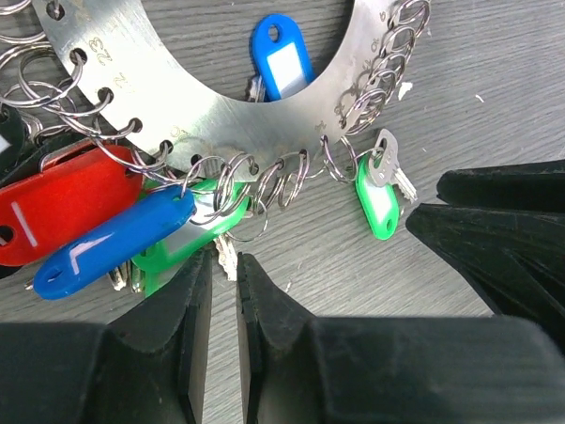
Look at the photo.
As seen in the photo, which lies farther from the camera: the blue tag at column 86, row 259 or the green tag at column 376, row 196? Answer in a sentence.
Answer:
The green tag is the more distant one.
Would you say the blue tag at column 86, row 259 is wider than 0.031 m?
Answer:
nope
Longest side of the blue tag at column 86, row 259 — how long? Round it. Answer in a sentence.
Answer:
I'd put the blue tag at column 86, row 259 at 0.05 m.
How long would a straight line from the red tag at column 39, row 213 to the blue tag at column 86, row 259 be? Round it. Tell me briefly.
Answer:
About 0.02 m, straight-line.
